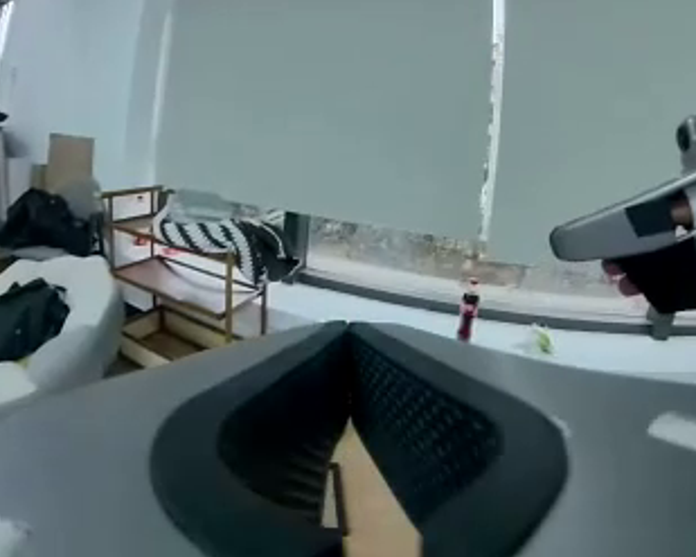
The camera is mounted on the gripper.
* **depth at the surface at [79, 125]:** 167 cm
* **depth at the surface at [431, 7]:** 103 cm
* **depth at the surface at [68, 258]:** 141 cm
